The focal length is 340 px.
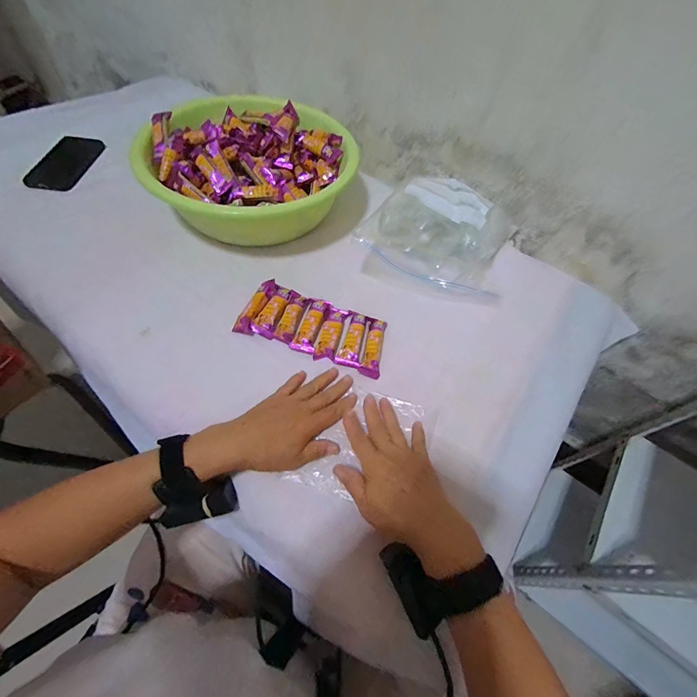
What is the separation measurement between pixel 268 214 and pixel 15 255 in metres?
0.448

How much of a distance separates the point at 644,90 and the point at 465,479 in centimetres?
52.8

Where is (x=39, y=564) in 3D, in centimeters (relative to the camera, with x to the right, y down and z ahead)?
(-24.7, 17.3, 26.8)

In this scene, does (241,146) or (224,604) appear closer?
(224,604)

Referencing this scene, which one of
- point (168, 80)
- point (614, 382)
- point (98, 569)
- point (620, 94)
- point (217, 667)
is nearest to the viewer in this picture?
point (217, 667)

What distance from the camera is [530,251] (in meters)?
0.609

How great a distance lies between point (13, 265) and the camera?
54.7 cm

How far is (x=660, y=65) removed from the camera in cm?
39.8

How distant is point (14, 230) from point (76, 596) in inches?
23.46

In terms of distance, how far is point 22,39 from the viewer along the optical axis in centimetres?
143.1

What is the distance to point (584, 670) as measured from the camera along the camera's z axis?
741 millimetres

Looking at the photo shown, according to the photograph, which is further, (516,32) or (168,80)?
(168,80)

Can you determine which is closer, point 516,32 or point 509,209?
point 516,32

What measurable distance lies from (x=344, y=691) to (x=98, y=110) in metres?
1.137

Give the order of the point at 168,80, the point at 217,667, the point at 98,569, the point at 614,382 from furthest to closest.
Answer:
the point at 168,80, the point at 614,382, the point at 98,569, the point at 217,667

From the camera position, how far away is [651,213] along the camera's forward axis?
0.480 metres

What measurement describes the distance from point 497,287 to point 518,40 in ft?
1.082

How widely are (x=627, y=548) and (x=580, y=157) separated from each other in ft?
1.960

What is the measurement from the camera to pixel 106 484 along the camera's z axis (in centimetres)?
30.2

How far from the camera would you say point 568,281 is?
56.3cm

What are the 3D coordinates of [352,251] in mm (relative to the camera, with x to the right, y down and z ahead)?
(6, -156, 540)

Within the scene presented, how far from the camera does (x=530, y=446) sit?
0.421m

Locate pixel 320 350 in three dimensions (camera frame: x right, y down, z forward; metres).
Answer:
(-0.037, 0.002, 0.443)
